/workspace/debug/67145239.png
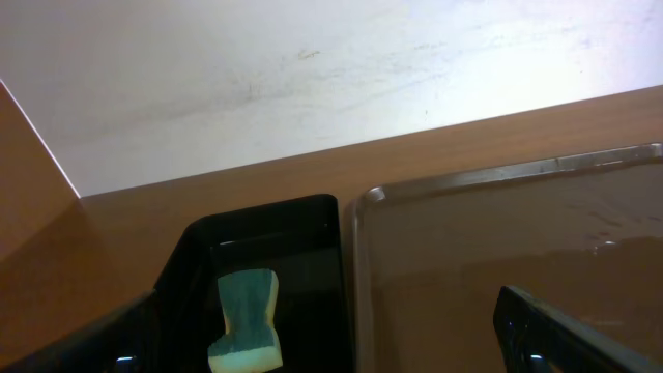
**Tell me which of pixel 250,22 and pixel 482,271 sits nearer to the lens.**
In the comparison between pixel 250,22 and pixel 482,271, the closer to the camera is pixel 482,271.

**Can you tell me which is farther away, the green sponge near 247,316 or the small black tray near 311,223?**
Comparing the small black tray near 311,223 and the green sponge near 247,316, the more distant object is the small black tray.

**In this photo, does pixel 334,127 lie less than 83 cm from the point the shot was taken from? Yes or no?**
yes

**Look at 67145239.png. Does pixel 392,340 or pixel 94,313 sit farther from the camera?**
Depth comparison of pixel 392,340 and pixel 94,313: the farther is pixel 94,313.

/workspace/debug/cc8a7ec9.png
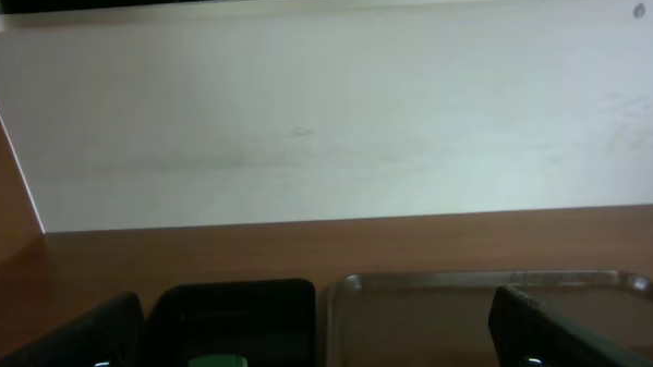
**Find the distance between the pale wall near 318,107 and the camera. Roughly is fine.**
Measured from the camera, the pale wall near 318,107 is 59 cm away.

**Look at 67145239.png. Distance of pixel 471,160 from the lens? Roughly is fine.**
Along the camera's viewing axis, pixel 471,160 is 49 cm out.

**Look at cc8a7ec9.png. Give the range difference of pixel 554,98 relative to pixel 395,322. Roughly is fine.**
Relative to pixel 395,322, pixel 554,98 is further back by 17 cm.

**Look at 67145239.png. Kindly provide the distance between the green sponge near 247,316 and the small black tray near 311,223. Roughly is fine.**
The green sponge near 247,316 and the small black tray near 311,223 are 15 cm apart.

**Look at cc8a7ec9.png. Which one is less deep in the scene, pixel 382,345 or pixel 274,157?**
Of the two, pixel 382,345 and pixel 274,157, the one nearest the camera is pixel 382,345.

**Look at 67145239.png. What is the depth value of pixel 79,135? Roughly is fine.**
The camera sees pixel 79,135 at a depth of 61 cm.

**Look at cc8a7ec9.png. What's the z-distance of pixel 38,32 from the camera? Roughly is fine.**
The camera sees pixel 38,32 at a depth of 55 cm.

